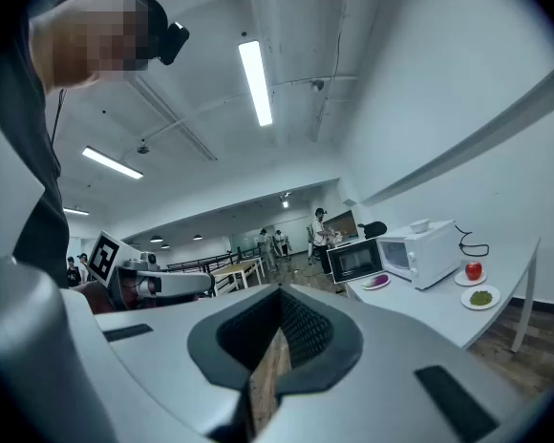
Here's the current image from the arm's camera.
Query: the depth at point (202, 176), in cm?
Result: 336.0
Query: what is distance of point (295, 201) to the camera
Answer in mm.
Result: 5117
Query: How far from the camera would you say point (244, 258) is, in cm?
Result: 501.4
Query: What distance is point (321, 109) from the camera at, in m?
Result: 2.106
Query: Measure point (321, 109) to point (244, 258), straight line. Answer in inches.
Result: 190.0
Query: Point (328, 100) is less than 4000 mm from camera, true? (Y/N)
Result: Y.
